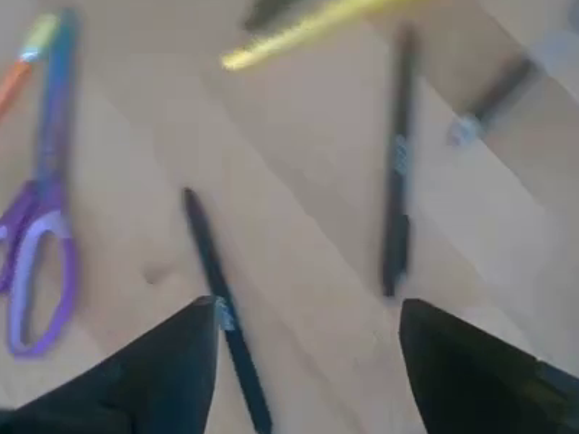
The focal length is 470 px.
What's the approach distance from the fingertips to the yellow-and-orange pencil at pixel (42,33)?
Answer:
21.8cm
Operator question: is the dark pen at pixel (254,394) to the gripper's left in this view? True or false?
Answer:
True
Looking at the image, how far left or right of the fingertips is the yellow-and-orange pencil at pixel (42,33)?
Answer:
14.9cm left
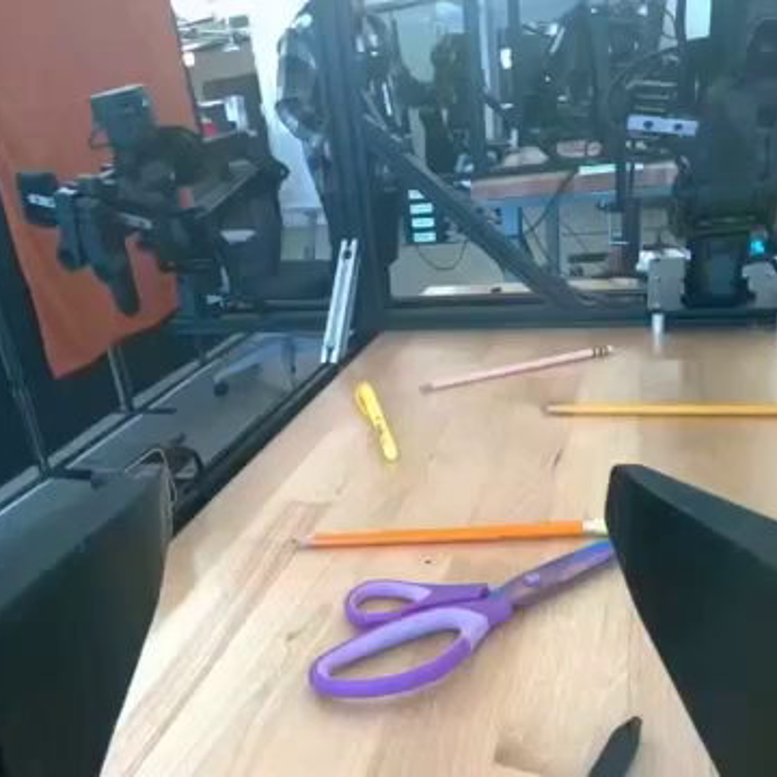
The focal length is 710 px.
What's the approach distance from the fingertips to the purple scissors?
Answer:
19.0cm
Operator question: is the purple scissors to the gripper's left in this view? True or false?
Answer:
False
